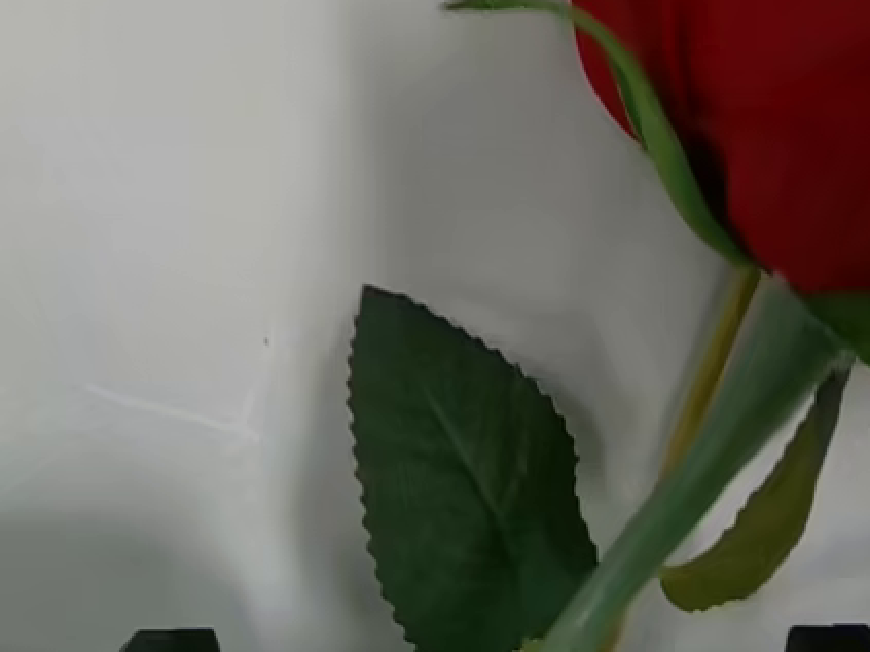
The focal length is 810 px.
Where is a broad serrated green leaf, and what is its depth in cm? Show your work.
Location: (472, 511)
Opposite edges: (364, 497), (574, 455)
Apparent size = sqrt((574 - 364)**2 + (497 - 455)**2) = 214 px
Physical size ~ 3.2 cm
Distance = focal length * physical size / apparent size = 810 * 3.2 / 214 = 12.1 cm
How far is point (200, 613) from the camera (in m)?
0.15
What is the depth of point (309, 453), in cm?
13.0
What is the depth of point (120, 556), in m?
0.14
